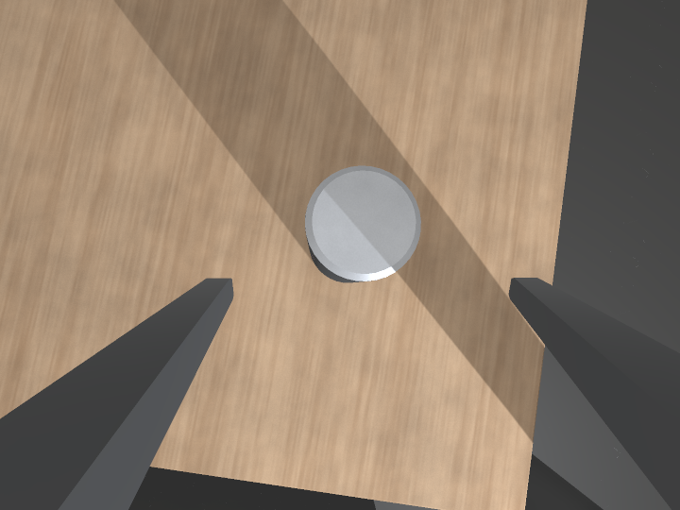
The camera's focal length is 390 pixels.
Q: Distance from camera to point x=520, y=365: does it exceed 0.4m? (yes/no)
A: no
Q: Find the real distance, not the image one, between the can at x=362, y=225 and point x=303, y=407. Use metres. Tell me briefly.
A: 0.185m
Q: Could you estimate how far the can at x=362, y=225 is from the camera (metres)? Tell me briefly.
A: About 0.214m from the camera.
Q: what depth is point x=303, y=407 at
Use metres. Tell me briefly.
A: Approximately 0.323m.
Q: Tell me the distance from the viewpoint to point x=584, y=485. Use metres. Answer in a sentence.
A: I'd estimate 1.259m.
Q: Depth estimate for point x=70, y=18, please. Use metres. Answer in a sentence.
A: The depth is 0.337m.
